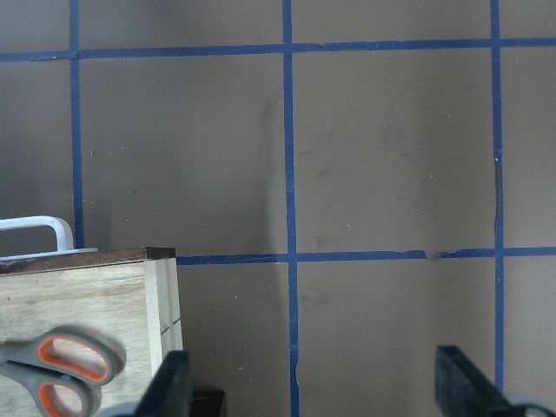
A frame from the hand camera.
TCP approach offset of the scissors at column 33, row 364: 0.172 meters.
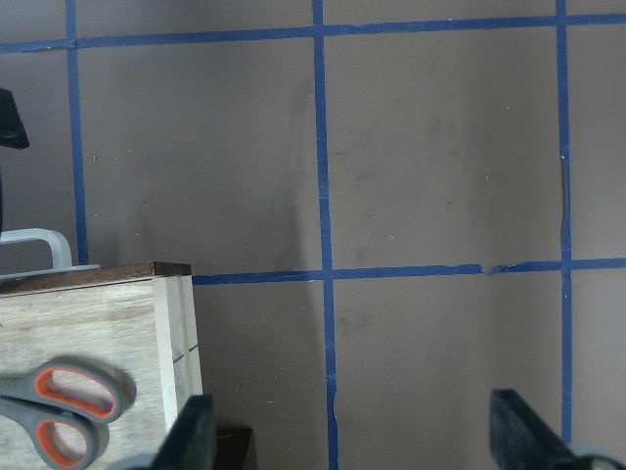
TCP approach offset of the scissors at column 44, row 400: 0.165 meters.
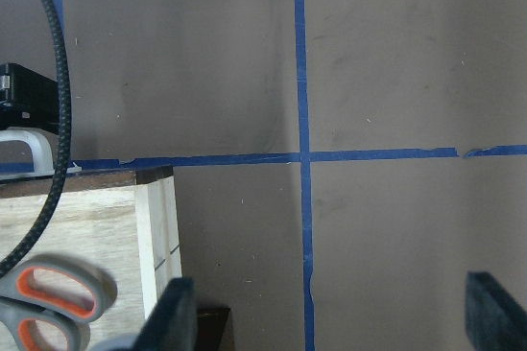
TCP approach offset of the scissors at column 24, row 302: 0.164 meters.
